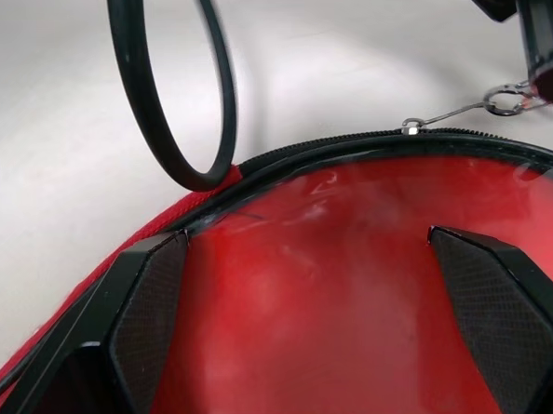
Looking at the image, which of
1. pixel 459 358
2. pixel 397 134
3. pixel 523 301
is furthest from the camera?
pixel 397 134

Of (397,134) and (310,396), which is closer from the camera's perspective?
(310,396)

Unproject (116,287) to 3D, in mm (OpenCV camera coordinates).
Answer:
(-29, 15, 66)

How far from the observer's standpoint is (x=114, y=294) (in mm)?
64

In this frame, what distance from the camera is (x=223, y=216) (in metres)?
0.105

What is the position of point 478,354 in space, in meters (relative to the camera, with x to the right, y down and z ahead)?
(0.044, 0.032, 0.079)

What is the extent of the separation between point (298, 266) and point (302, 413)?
3.6cm

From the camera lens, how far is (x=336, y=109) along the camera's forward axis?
0.147m

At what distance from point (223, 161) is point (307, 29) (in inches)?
3.96

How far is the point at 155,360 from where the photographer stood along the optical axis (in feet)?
0.236

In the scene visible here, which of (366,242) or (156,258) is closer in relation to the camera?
(156,258)

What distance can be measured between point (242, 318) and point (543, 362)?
0.062 metres

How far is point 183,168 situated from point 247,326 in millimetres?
42

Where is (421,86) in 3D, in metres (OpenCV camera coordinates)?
(0.060, -0.050, 0.152)

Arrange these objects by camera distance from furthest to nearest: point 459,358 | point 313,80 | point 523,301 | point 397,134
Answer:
point 313,80 > point 397,134 > point 459,358 > point 523,301

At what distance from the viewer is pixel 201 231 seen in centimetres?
10.3

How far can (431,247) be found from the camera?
104 mm

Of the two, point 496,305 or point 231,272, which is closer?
point 496,305

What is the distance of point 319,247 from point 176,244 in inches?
1.55

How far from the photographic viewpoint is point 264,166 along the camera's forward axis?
0.107m

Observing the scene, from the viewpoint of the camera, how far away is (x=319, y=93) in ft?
0.495

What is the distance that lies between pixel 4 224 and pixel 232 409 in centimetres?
9.4

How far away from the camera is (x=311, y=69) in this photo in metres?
0.158
